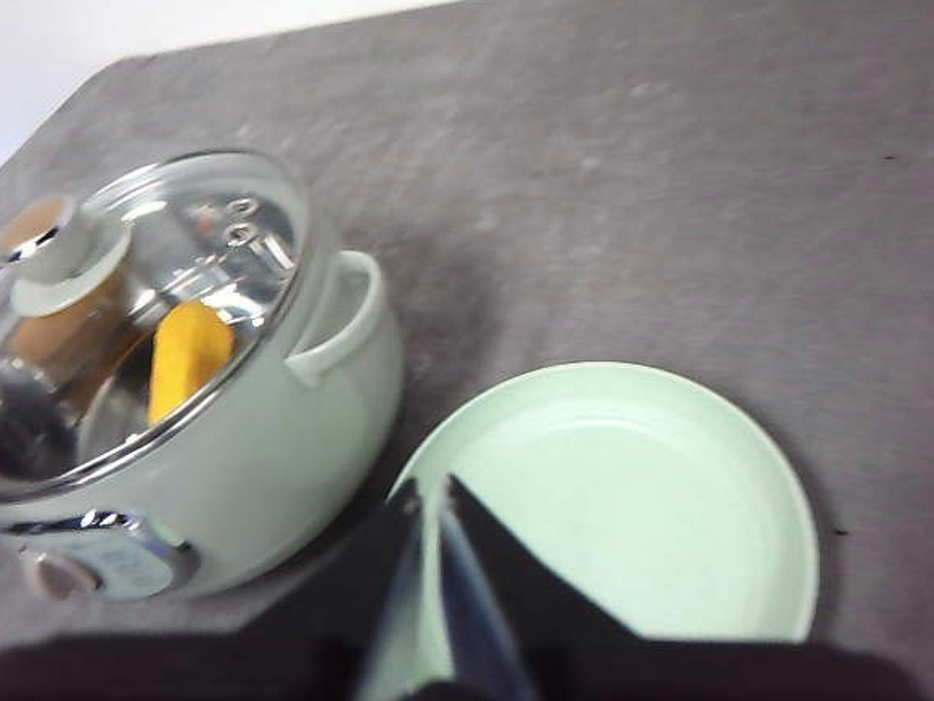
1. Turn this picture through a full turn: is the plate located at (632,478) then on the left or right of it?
right
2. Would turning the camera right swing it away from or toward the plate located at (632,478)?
toward
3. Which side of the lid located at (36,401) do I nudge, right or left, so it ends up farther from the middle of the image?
right
